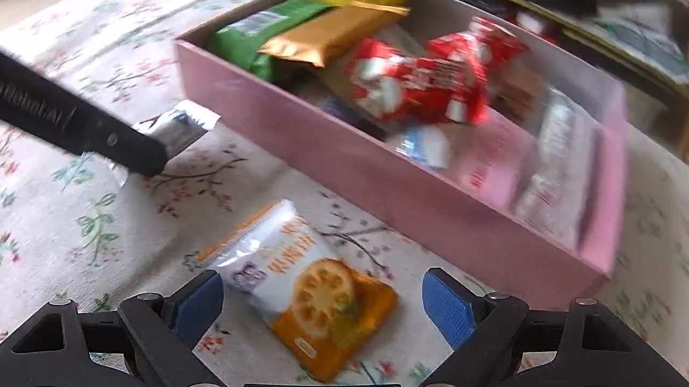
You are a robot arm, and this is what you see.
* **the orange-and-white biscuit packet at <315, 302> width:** 0.040 m
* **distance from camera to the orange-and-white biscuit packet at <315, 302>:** 0.149 m
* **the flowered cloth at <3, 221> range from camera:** 0.167 m
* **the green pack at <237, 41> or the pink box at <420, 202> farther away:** The green pack
